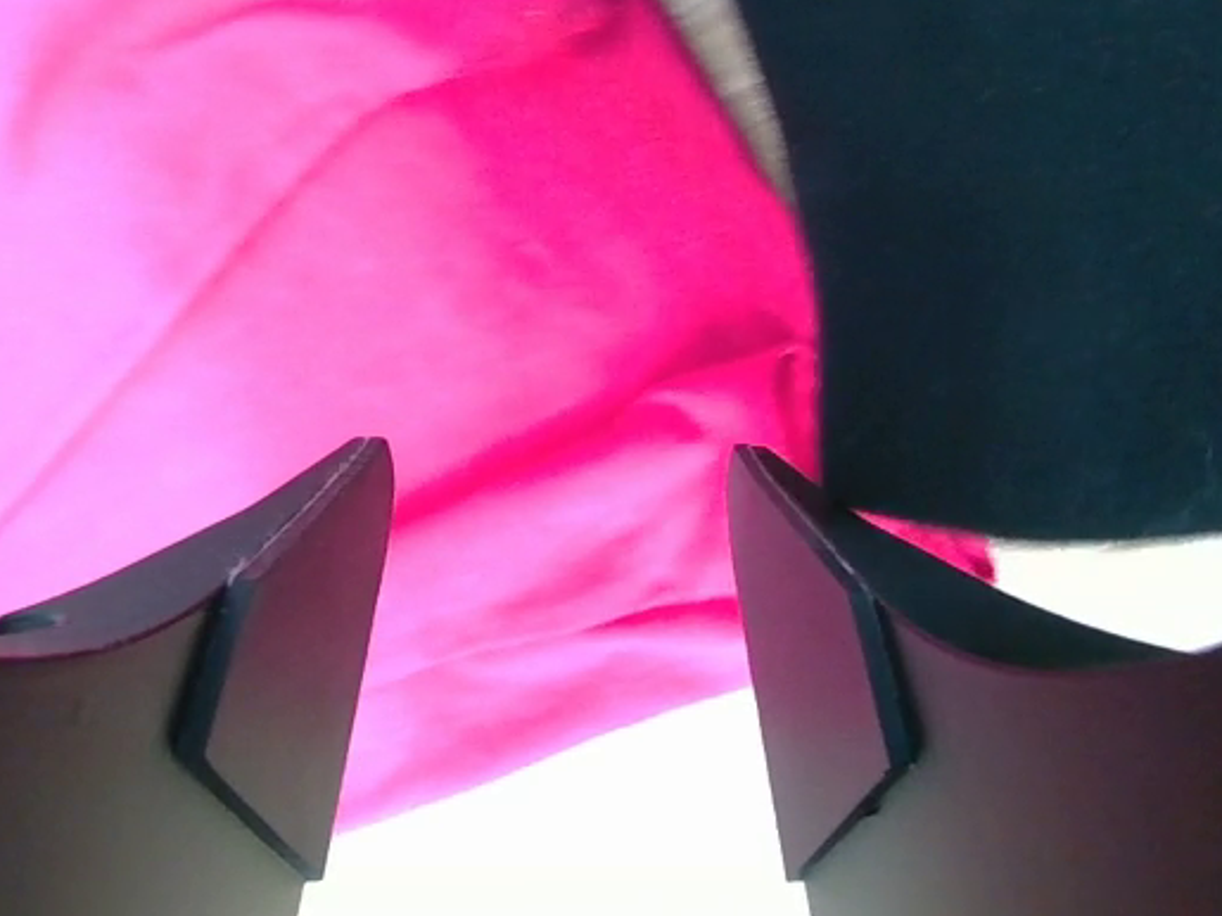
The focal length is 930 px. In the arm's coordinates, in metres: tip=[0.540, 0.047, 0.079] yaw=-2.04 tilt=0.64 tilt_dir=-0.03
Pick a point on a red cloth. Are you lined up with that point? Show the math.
Red cloth: pixel (278, 134)
Where the gripper would land if lowered straight down: (631, 363)
Offset right in the image: about -0.079 m
Offset up in the image: about 0.045 m
Image right, in the arm's axes = (cos(yaw), sin(yaw)) = (cos(-2.04), sin(-2.04)) = (-0.452, -0.892)
Image up, in the arm's axes = (-sin(yaw), cos(yaw)) = (0.892, -0.452)
Move = offset right * image right + offset up * image up = -0.079 * (-0.452, -0.892) + 0.045 * (0.892, -0.452) = (0.076, 0.050) m
Goal = tip + move = (0.540, 0.047) + (0.076, 0.050) = (0.616, 0.097) m
Distance to move = sqrt(0.076^2 + 0.050^2) = 0.091 m
Lined up (within 0.02 m)? 0.091 >= 0.02, so no
